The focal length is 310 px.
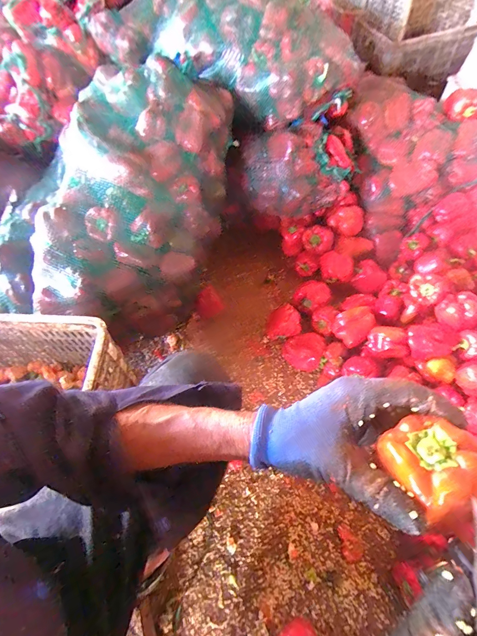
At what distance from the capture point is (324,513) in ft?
2.354

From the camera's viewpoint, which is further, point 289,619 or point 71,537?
point 289,619

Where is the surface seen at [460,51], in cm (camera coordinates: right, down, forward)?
(100.9, -121.1, 142.5)

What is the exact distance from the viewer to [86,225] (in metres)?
0.771

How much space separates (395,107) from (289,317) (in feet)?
2.770

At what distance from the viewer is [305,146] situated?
94.2cm

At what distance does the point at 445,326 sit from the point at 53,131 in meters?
1.354

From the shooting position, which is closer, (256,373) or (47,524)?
(47,524)

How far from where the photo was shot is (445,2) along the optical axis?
1475 mm

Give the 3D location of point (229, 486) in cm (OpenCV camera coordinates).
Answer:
(-2.2, 40.6, 75.2)

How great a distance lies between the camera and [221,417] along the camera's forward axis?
30.7cm

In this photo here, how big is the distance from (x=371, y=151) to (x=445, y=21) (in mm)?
1118

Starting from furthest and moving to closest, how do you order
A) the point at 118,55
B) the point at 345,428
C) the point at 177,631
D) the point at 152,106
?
the point at 118,55
the point at 152,106
the point at 177,631
the point at 345,428

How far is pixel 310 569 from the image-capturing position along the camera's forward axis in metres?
0.663

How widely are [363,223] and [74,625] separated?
1.107m

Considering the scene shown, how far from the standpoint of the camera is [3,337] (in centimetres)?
73.2

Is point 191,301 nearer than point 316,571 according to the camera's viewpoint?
No

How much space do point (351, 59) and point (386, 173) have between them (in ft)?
1.126

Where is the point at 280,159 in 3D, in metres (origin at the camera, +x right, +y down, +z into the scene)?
(0.127, -0.483, 0.950)

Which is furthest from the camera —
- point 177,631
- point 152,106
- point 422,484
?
point 152,106

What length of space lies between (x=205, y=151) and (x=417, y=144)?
702mm

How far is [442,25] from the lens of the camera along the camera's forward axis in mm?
1514

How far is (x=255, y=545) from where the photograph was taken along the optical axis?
0.690 meters
